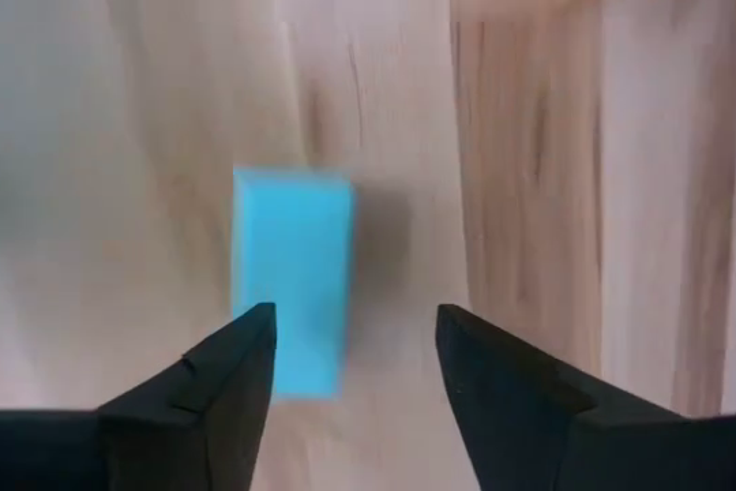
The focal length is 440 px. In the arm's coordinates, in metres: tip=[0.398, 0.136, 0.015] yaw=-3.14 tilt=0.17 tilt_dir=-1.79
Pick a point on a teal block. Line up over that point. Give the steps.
Teal block: pixel (290, 298)
Spot straight below the gripper: (352, 295)
Error right in the image ≈ -0.019 m
Error up in the image ≈ 0.004 m
Image right, in the arm's axes = (cos(yaw), sin(yaw)) = (cos(-3.14), sin(-3.14)) = (-1.000, -0.002)
Image up, in the arm's axes = (-sin(yaw), cos(yaw)) = (0.002, -1.000)
Move = error right * image right + error up * image up = -0.019 * (-1.000, -0.002) + 0.004 * (0.002, -1.000) = (0.019, -0.004) m
Goal = tip + move = (0.398, 0.136) + (0.019, -0.004) = (0.417, 0.132) m
Length of the move = sqrt(0.019^2 + (-0.004)^2) = 0.019 m
Lined up before moving (within 0.02 m)? 0.019 < 0.02, so yes
